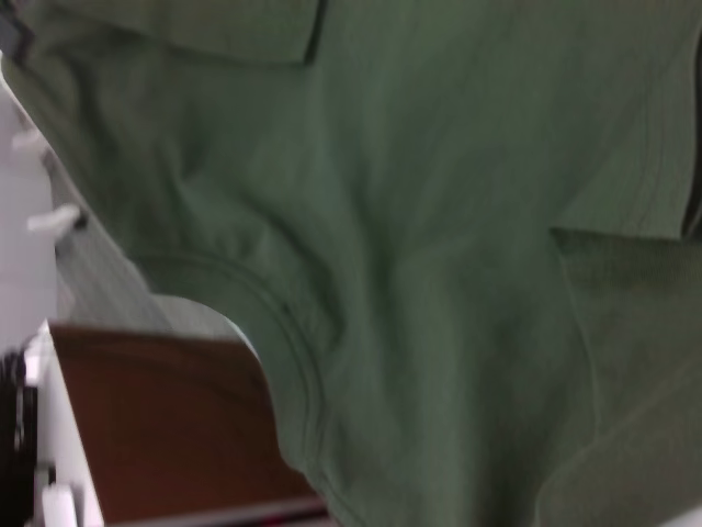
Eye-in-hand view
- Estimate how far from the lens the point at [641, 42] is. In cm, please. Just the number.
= 23.4
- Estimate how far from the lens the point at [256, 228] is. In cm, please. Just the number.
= 34.4
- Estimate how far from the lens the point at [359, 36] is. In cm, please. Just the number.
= 32.1
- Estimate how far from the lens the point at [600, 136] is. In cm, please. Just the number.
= 24.3
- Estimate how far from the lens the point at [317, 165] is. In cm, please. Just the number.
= 32.9
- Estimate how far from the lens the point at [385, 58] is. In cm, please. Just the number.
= 30.5
